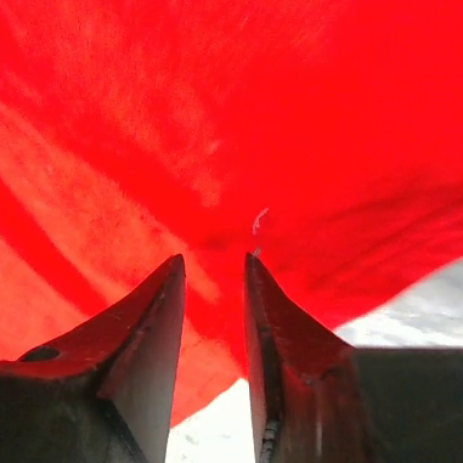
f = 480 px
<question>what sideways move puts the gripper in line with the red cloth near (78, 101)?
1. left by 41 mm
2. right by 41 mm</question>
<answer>1</answer>
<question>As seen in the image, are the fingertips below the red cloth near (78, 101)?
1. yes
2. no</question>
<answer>1</answer>
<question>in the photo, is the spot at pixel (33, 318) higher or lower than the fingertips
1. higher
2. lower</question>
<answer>2</answer>
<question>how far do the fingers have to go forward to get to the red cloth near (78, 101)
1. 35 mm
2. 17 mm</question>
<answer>1</answer>
